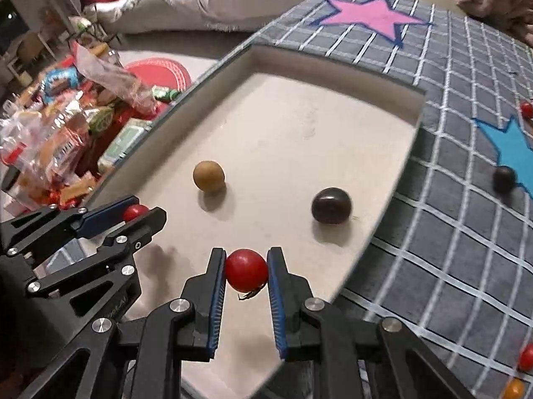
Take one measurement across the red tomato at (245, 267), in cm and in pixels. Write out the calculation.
Actual size ≈ 2.0 cm
Edges: (239, 249), (253, 291)
Size in the image = √((253 - 239)² + (291 - 249)²) = 44 px
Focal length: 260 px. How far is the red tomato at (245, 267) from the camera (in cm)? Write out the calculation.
Distance = focal length · actual size / size in the image = 260 · 2.0 / 44 = 11.8 cm
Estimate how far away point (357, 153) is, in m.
0.199
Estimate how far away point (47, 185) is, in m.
0.493
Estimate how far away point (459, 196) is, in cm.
15.7
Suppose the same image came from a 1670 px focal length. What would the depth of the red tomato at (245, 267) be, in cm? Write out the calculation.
Distance = focal length · actual size / size in the image = 1670 · 2.0 / 44 = 75.9 cm
